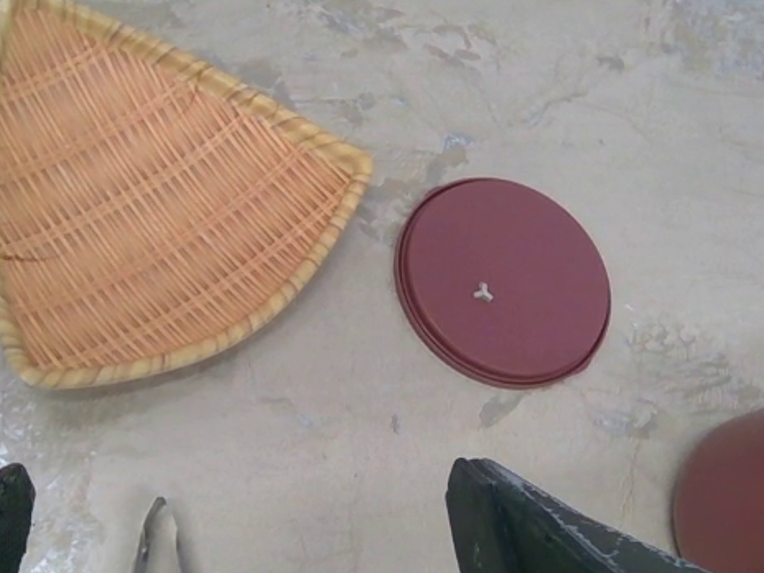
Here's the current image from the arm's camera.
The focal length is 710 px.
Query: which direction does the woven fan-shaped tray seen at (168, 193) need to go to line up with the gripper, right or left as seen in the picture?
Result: right
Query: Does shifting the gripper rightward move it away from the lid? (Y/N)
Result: N
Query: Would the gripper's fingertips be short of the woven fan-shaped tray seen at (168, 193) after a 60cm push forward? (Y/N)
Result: N
